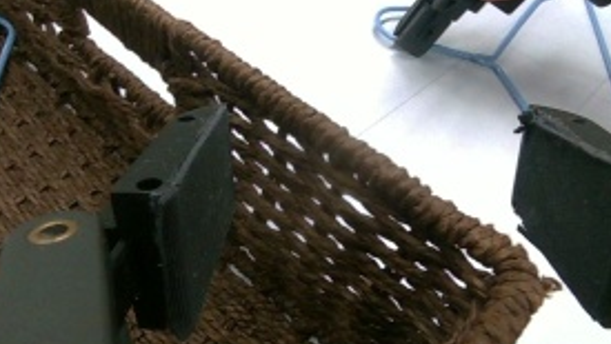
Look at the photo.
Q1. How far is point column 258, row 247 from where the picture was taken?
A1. Its depth is about 212 millimeters.

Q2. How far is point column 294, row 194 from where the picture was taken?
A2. Its depth is about 173 millimeters.

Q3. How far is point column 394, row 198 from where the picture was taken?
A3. Its depth is about 136 millimeters.

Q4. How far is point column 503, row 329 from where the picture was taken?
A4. Its depth is about 103 millimeters.

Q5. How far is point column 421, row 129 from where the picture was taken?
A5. Its depth is about 317 millimeters.

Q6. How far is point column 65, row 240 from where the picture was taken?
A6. Its depth is about 76 millimeters.

